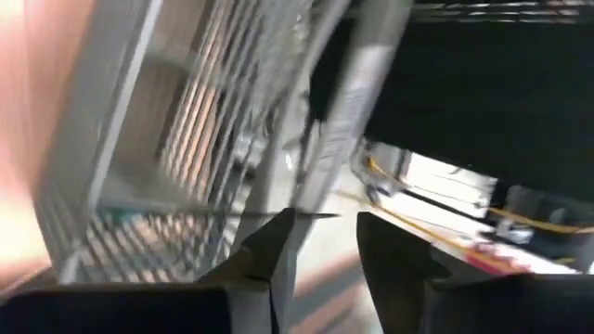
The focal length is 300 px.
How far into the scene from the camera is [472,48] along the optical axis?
3.230 ft

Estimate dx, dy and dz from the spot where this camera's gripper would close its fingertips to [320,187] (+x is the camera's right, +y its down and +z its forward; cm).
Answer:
(0.1, -0.8, 5.4)

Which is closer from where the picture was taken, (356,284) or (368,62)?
(368,62)

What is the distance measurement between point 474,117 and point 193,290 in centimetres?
120.3

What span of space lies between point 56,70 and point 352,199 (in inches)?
89.19

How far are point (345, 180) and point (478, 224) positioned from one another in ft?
3.713

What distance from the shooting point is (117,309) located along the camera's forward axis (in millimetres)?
35

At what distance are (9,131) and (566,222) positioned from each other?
2.548 metres

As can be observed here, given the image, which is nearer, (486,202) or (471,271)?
(471,271)

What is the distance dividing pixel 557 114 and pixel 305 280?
1.856m

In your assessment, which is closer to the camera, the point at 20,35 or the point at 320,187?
the point at 320,187

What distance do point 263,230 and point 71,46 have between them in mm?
236

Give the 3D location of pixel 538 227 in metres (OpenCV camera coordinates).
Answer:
(1.592, 0.392, 1.978)

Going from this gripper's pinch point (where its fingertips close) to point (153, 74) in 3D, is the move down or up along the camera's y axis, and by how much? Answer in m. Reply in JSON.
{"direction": "up", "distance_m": 0.104}

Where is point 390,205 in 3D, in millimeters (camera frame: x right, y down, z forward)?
(887, 358, 2935)

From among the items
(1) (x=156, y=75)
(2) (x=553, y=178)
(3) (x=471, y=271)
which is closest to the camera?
(3) (x=471, y=271)

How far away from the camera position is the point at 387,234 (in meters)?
0.082

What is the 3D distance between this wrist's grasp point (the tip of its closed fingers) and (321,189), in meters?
0.055

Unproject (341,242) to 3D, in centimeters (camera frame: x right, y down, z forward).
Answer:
(34.3, 60.7, 247.7)

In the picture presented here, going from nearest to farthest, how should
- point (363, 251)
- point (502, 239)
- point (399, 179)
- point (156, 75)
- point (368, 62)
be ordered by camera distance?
point (363, 251) < point (368, 62) < point (156, 75) < point (502, 239) < point (399, 179)

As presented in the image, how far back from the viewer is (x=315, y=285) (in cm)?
238.9

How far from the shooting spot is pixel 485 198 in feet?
7.700

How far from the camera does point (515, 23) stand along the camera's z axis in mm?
890

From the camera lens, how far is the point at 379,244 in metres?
0.082

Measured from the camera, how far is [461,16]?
3.242 feet

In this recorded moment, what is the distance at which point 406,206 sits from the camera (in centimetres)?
296.4

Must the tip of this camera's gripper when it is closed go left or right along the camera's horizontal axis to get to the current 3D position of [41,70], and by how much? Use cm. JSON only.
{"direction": "left", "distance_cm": 19.7}
